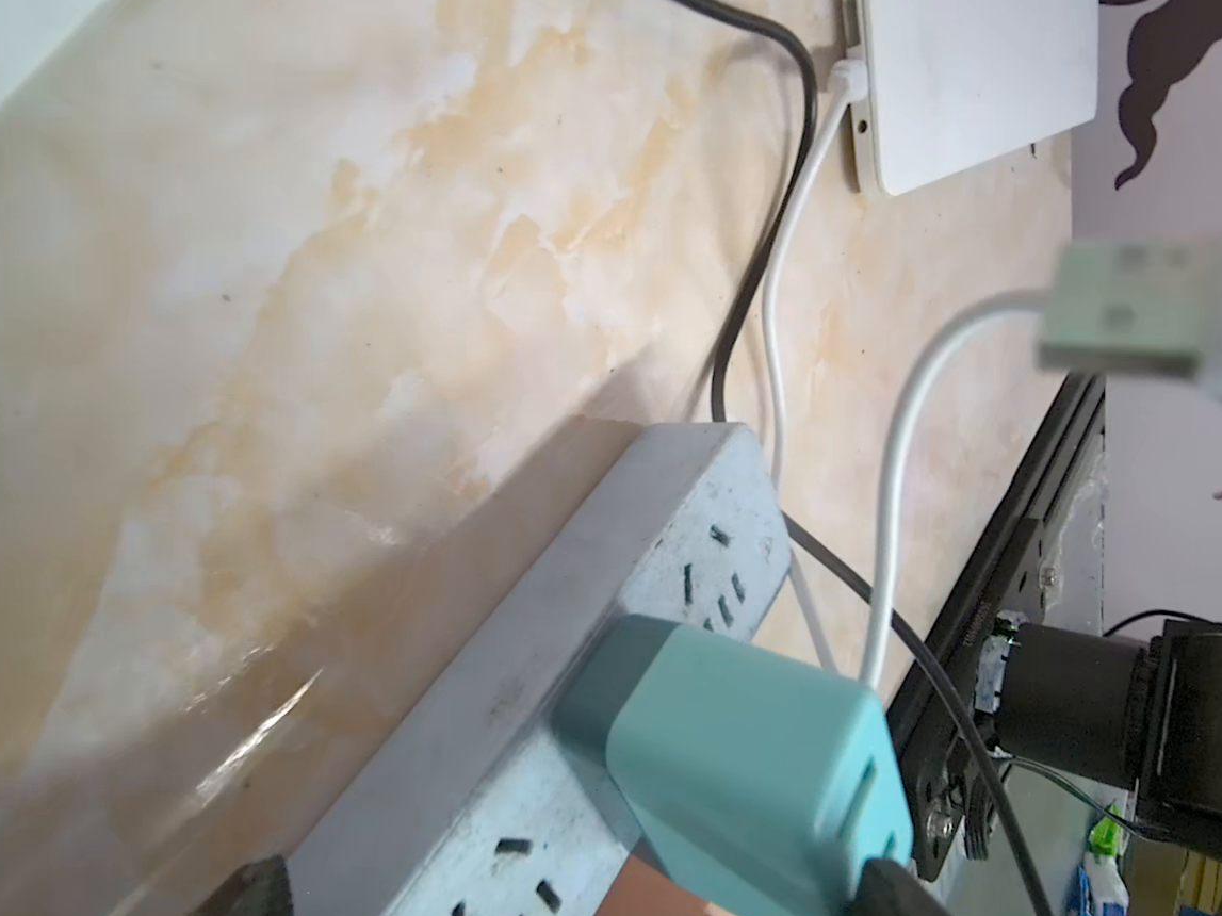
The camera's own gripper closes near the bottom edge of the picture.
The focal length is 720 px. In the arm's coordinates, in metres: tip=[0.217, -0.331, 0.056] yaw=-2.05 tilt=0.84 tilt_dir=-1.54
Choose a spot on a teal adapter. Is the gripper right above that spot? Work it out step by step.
Teal adapter: at (733, 775)
Where the gripper would land: (463, 853)
Error right in the image ≈ 0.024 m
Error up in the image ≈ 0.015 m
Image right, in the arm's axes = (cos(yaw), sin(yaw)) = (cos(-2.05), sin(-2.05)) = (-0.461, -0.887)
Image up, in the arm's axes = (-sin(yaw), cos(yaw)) = (0.887, -0.461)
Move = error right * image right + error up * image up = 0.024 * (-0.461, -0.887) + 0.015 * (0.887, -0.461) = (0.002, -0.028) m
Goal = tip + move = (0.217, -0.331) + (0.002, -0.028) = (0.219, -0.359) m
Length of the move = sqrt(0.002^2 + (-0.028)^2) = 0.028 m
Lined up (within 0.02 m)? 0.028 >= 0.02, so no
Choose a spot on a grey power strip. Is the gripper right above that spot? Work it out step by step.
Grey power strip: at (499, 775)
Where the gripper would land: (463, 853)
Error right in the image ≈ 0.007 m
Error up in the image ≈ 0.010 m
Image right, in the arm's axes = (cos(yaw), sin(yaw)) = (cos(-2.05), sin(-2.05)) = (-0.461, -0.887)
Image up, in the arm's axes = (-sin(yaw), cos(yaw)) = (0.887, -0.461)
Move = error right * image right + error up * image up = 0.007 * (-0.461, -0.887) + 0.010 * (0.887, -0.461) = (0.006, -0.011) m
Goal = tip + move = (0.217, -0.331) + (0.006, -0.011) = (0.223, -0.342) m
Length of the move = sqrt(0.006^2 + (-0.011)^2) = 0.013 m
Lined up (within 0.02 m)? 0.013 < 0.02, so yes
